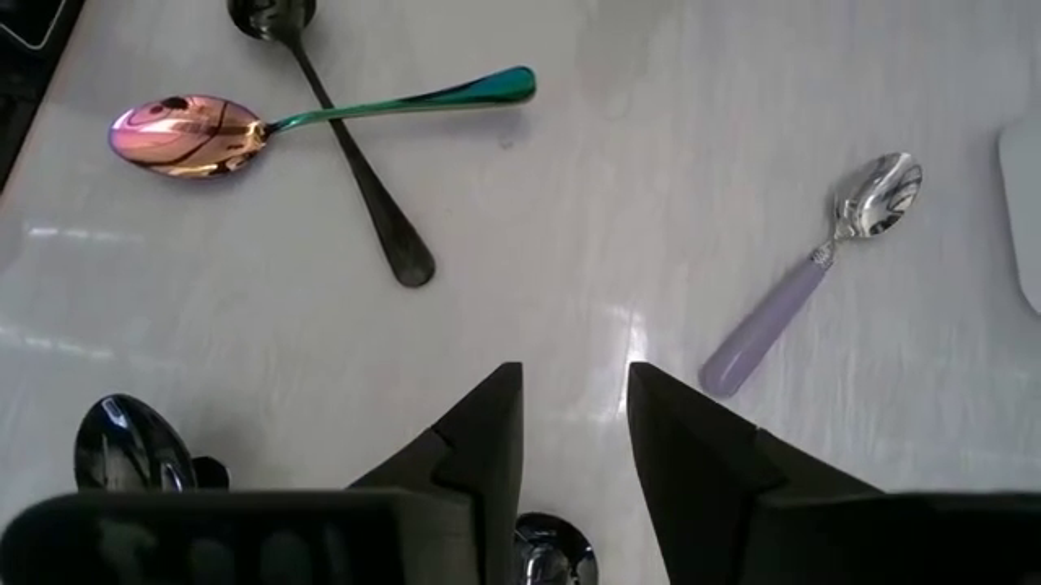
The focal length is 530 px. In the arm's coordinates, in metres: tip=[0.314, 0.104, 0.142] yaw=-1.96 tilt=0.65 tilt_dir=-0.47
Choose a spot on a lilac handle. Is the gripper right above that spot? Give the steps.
Lilac handle: pixel (732, 364)
Going straight down, the gripper lands at: (533, 425)
Offset right in the image: about 0.096 m
Offset up in the image: about 0.029 m
Image right, in the arm's axes = (cos(yaw), sin(yaw)) = (cos(-1.96), sin(-1.96)) = (-0.379, -0.925)
Image up, in the arm's axes = (-sin(yaw), cos(yaw)) = (0.925, -0.379)
Move = offset right * image right + offset up * image up = 0.096 * (-0.379, -0.925) + 0.029 * (0.925, -0.379) = (-0.010, -0.100) m
Target = tip + move = (0.314, 0.104) + (-0.010, -0.100) = (0.304, 0.004) m
Distance to move = sqrt((-0.010)^2 + (-0.100)^2) = 0.100 m
Lined up (within 0.02 m)? 0.100 >= 0.02, so no
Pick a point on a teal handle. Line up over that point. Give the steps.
Teal handle: pixel (505, 88)
Going straight down, the gripper lands at: (533, 425)
Offset right in the image: about -0.016 m
Offset up in the image: about 0.157 m
Image right, in the arm's axes = (cos(yaw), sin(yaw)) = (cos(-1.96), sin(-1.96)) = (-0.379, -0.925)
Image up, in the arm's axes = (-sin(yaw), cos(yaw)) = (0.925, -0.379)
Move = offset right * image right + offset up * image up = -0.016 * (-0.379, -0.925) + 0.157 * (0.925, -0.379) = (0.151, -0.045) m
Target = tip + move = (0.314, 0.104) + (0.151, -0.045) = (0.465, 0.059) m
Distance to move = sqrt(0.151^2 + (-0.045)^2) = 0.158 m
Lined up already (within 0.02 m)? 0.158 >= 0.02, so no
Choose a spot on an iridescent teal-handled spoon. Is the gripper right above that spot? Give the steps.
Iridescent teal-handled spoon: pixel (189, 137)
Going straight down, the gripper lands at: (533, 425)
Offset right in the image: about -0.156 m
Offset up in the image: about 0.122 m
Image right, in the arm's axes = (cos(yaw), sin(yaw)) = (cos(-1.96), sin(-1.96)) = (-0.379, -0.925)
Image up, in the arm's axes = (-sin(yaw), cos(yaw)) = (0.925, -0.379)
Move = offset right * image right + offset up * image up = -0.156 * (-0.379, -0.925) + 0.122 * (0.925, -0.379) = (0.172, 0.098) m
Target = tip + move = (0.314, 0.104) + (0.172, 0.098) = (0.486, 0.202) m
Distance to move = sqrt(0.172^2 + 0.098^2) = 0.198 m
Lined up (within 0.02 m)? 0.198 >= 0.02, so no
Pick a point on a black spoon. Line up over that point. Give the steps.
Black spoon: pixel (272, 25)
Going straight down, the gripper lands at: (533, 425)
Offset right in the image: about -0.132 m
Offset up in the image: about 0.191 m
Image right, in the arm's axes = (cos(yaw), sin(yaw)) = (cos(-1.96), sin(-1.96)) = (-0.379, -0.925)
Image up, in the arm's axes = (-sin(yaw), cos(yaw)) = (0.925, -0.379)
Move = offset right * image right + offset up * image up = -0.132 * (-0.379, -0.925) + 0.191 * (0.925, -0.379) = (0.227, 0.050) m
Target = tip + move = (0.314, 0.104) + (0.227, 0.050) = (0.541, 0.154) m
Distance to move = sqrt(0.227^2 + 0.050^2) = 0.232 m
Lined up already (within 0.02 m)? 0.232 >= 0.02, so no
